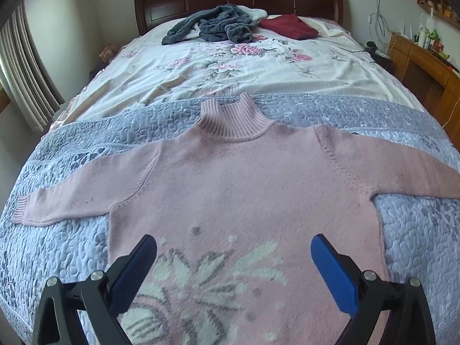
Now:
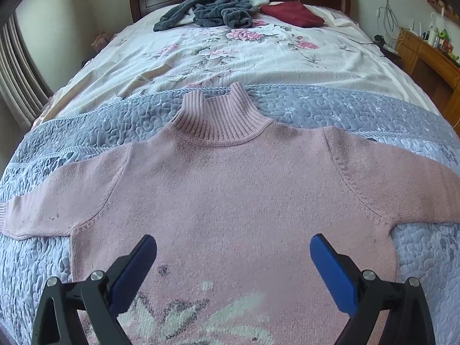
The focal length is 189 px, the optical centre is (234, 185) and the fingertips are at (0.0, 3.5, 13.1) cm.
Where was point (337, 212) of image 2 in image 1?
[327, 185]
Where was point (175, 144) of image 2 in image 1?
[199, 140]
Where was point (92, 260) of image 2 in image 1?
[131, 230]
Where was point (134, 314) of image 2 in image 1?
[170, 268]
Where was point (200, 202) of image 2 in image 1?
[222, 181]
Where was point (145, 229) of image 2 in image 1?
[180, 202]
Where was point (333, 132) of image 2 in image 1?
[322, 128]
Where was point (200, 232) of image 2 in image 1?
[224, 201]
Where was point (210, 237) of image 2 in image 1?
[233, 204]
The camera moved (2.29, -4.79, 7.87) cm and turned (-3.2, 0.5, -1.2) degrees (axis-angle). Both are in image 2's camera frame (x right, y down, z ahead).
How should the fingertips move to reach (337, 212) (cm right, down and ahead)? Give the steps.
In image 1: (327, 185)
Lens distortion: too large to triangulate
Estimated depth ≈ 21.1 cm
Right of the camera ≈ 13.0 cm
Down from the camera ≈ 3.5 cm
Offset = (right, down, depth) − fingertips = (13.0, 3.5, 21.1) − (0.0, 3.5, 13.1) = (13.0, 0.0, 8.0) cm
Between the fingers? no
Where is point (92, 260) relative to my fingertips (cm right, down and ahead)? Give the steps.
In image 1: (131, 230)
Lens distortion: too large to triangulate
Estimated depth ≈ 18.6 cm
Right of the camera ≈ -19.2 cm
Down from the camera ≈ 10.2 cm
Offset = (right, down, depth) − fingertips = (-19.2, 10.2, 18.6) − (0.0, 3.5, 13.1) = (-19.2, 6.7, 5.5) cm
Between the fingers? no
